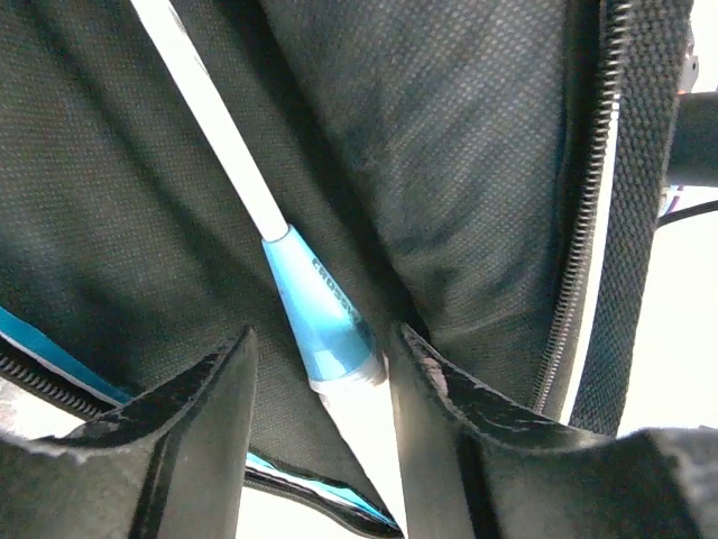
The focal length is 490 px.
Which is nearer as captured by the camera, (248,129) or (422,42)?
(422,42)

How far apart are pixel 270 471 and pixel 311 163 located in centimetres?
12.8

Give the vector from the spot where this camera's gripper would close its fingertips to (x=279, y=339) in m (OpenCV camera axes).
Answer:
(-0.019, 0.008, 0.038)

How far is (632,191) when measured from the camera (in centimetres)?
12.5

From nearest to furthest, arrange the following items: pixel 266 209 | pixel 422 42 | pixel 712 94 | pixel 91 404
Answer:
pixel 422 42, pixel 266 209, pixel 91 404, pixel 712 94

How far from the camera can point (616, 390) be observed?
0.504 feet

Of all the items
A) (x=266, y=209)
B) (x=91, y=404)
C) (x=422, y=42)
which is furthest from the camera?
(x=91, y=404)

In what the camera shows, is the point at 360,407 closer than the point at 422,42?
No

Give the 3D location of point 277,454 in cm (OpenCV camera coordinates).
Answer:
(-3.4, 7.7, 19.9)

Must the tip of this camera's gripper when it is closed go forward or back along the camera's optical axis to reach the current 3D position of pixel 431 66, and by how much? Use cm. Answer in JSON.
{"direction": "back", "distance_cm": 3.4}

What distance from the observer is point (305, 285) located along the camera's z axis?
0.142 meters

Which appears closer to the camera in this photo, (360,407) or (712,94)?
(360,407)

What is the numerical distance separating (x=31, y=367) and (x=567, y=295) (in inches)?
6.36

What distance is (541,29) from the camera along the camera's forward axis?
0.105 m

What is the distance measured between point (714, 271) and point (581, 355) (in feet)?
1.701

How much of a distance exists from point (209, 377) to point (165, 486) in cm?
4.5

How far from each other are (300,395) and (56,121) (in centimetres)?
12.8

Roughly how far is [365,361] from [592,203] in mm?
77

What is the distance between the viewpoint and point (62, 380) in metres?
0.148

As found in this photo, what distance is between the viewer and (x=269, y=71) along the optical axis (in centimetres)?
14.8

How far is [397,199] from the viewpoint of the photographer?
0.143 meters

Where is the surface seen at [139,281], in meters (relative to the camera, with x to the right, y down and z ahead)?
(-0.075, 0.004, 0.160)

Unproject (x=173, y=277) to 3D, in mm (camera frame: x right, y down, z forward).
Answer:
(-66, 3, 167)

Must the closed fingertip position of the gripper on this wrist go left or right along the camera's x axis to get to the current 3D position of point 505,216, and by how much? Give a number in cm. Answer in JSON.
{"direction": "right", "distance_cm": 5.2}

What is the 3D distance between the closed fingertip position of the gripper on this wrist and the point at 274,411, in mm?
62

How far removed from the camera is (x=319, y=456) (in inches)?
8.00

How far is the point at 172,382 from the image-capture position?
9.3 centimetres
